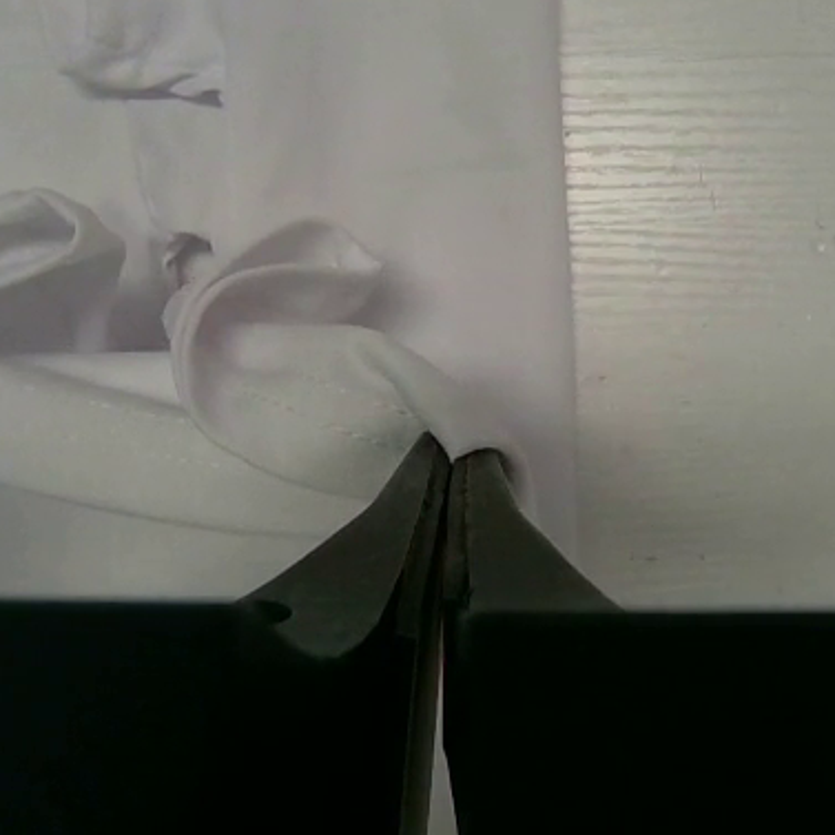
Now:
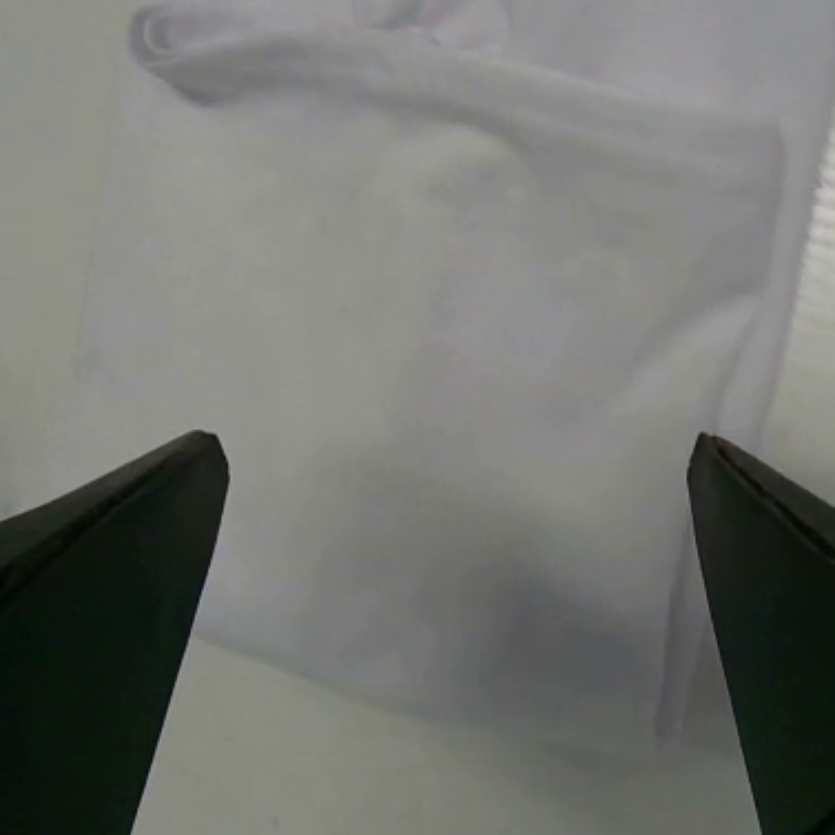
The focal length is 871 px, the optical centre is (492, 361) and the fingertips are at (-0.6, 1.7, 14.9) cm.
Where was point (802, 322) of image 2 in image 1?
[584, 264]
